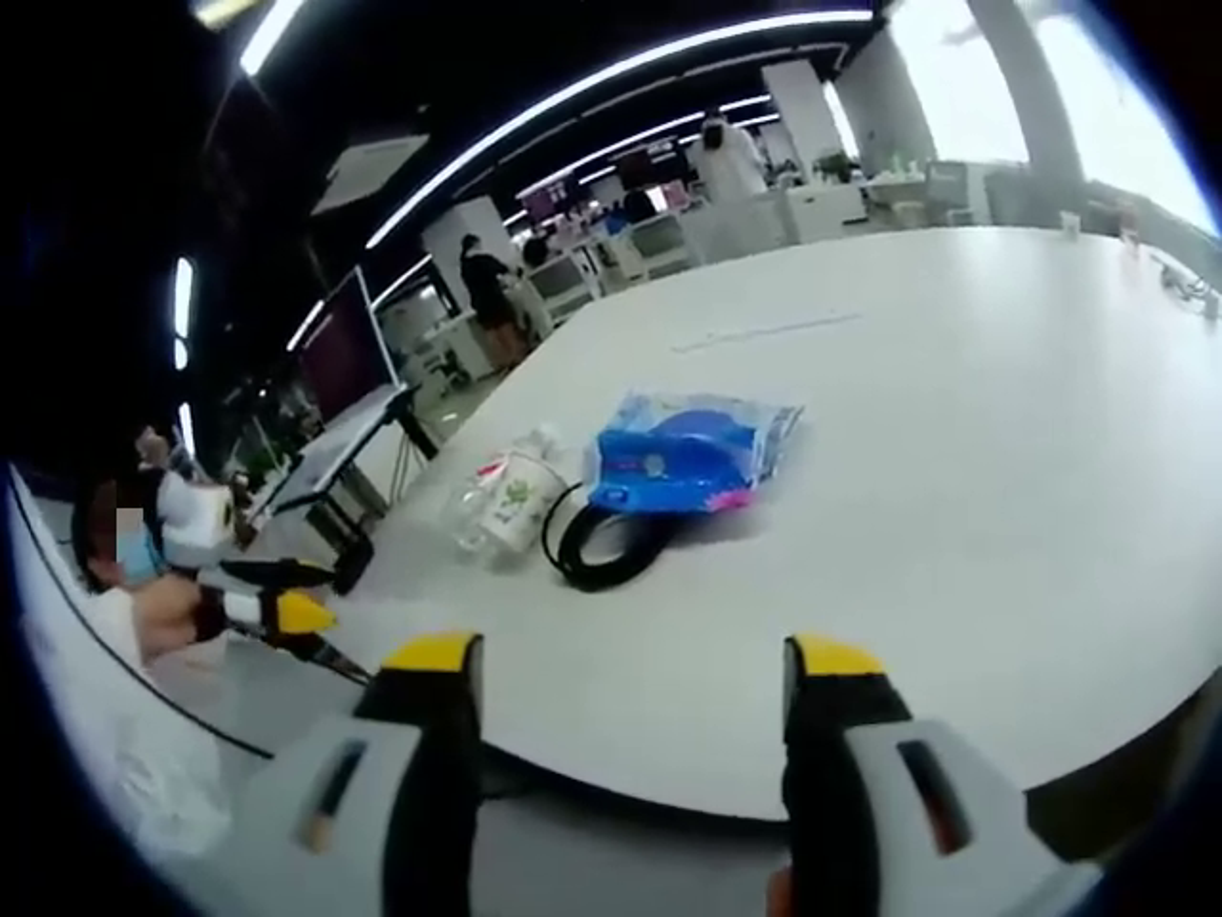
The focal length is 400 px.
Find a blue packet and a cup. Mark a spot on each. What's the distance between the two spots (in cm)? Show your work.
Blue packet: pixel (673, 453), depth: about 33.0 cm
Cup: pixel (531, 486), depth: about 35.4 cm
Offset across the image: about 12.7 cm
Depth offset = 35.4 - 33.0 = 2.4 cm
Distance = sqrt(offset across the image^2 + depth offset^2) = sqrt(12.7^2 + 2.4^2) = 12.9 cm
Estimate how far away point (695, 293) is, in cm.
85.0
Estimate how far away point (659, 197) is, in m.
2.83
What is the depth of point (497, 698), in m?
0.25
